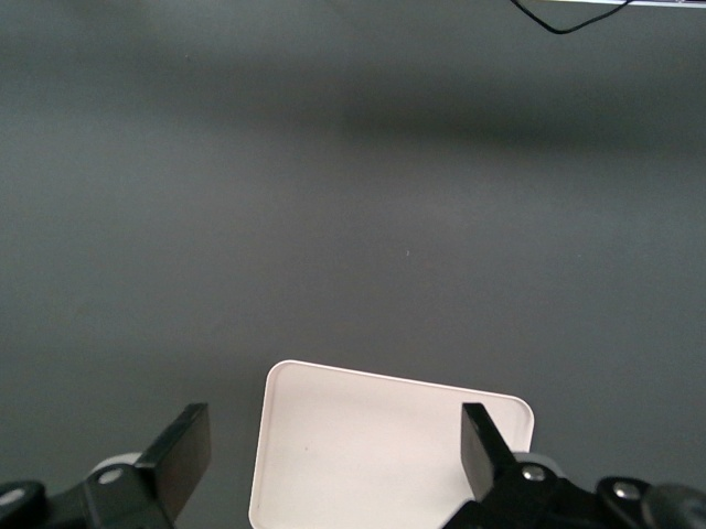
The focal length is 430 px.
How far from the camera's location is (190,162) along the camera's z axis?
0.615m

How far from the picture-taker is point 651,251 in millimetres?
585

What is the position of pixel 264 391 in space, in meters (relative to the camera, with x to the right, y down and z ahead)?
(-0.137, 0.185, 0.618)

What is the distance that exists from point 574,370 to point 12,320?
2.722 ft

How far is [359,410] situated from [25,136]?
0.638 m

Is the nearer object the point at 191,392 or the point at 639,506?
the point at 639,506

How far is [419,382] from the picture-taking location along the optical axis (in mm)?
605

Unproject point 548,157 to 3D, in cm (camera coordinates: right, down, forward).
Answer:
(26.5, -15.1, 58.8)

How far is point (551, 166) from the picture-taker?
1.930 feet

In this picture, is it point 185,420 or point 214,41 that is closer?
point 185,420

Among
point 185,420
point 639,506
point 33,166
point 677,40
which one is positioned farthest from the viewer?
point 33,166

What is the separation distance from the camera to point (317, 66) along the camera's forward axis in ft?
1.969

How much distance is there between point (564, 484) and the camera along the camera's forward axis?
0.096 m

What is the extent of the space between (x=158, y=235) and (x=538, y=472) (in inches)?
24.78

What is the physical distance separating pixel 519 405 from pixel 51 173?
0.762m

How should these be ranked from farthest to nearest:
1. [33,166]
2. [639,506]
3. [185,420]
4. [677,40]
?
[33,166] > [677,40] > [185,420] > [639,506]

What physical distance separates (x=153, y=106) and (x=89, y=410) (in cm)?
46.4

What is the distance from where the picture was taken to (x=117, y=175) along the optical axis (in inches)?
24.44

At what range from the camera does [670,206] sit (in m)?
0.582

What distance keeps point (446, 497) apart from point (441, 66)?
61.4 centimetres

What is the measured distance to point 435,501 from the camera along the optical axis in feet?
1.998

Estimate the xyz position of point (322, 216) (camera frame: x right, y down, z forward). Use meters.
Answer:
(-0.050, -0.069, 0.607)

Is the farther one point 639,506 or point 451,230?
point 451,230
